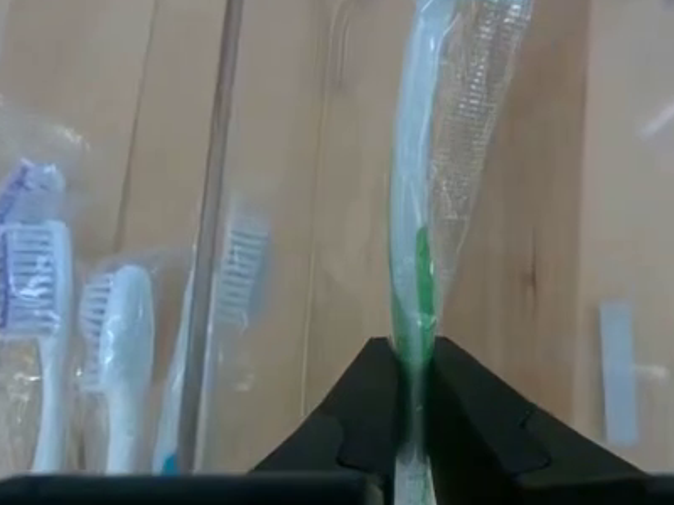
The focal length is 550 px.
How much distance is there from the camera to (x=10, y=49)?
0.165 m

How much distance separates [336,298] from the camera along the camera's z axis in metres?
0.151

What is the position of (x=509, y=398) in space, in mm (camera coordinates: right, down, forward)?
(24, 21, 75)

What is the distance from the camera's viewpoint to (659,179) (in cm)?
15.6

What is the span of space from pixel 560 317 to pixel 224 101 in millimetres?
114

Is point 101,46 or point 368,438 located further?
point 101,46

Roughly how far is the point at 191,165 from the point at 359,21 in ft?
0.217

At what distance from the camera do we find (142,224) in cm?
15.5

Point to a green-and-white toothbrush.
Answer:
(417, 211)

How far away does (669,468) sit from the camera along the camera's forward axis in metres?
0.143

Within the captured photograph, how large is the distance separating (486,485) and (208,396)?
99 mm

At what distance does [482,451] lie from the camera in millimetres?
64

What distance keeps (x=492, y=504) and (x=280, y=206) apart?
10.9cm

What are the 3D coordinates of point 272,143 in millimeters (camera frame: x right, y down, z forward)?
(-18, -31, 159)

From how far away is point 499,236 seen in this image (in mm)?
154

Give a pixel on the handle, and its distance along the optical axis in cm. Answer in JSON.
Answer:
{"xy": [411, 322], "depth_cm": 10.0}

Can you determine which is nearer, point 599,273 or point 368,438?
point 368,438

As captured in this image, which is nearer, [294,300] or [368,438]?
[368,438]

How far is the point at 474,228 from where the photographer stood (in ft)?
0.506
